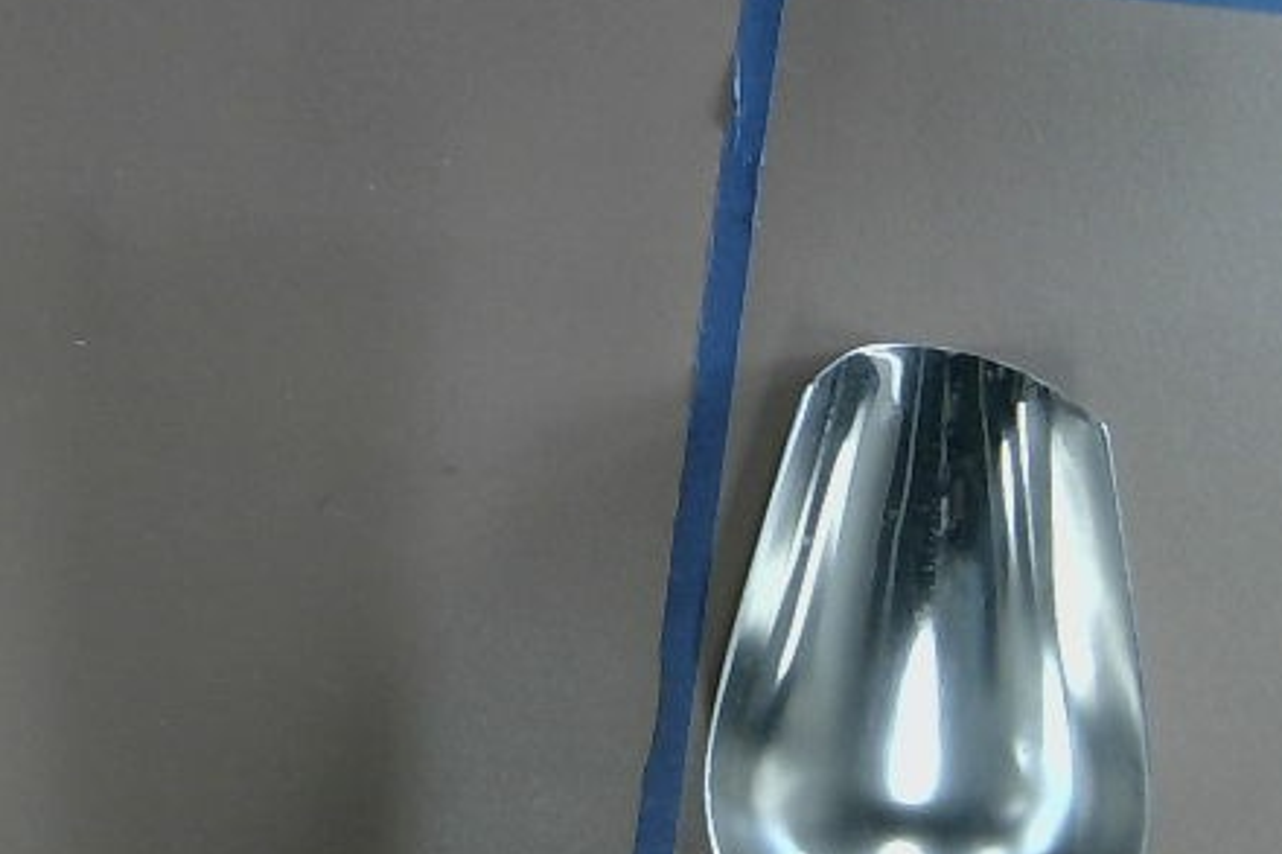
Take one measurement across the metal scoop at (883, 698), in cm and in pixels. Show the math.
Physical span ~ 9.7 cm
Endpoints: (718, 698), (1143, 698)
Span in pixels = 1143 - 718 = 425 px
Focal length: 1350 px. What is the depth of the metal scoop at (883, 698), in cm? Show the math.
Depth = focal length * physical span / span in pixels = 1350 * 9.7 / 425 = 30.8 cm
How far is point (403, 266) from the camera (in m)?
0.332
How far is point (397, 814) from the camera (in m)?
0.339
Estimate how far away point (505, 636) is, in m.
0.336
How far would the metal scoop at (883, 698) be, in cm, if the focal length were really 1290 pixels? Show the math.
Depth = focal length * physical span / span in pixels = 1290 * 9.7 / 425 = 29.4 cm
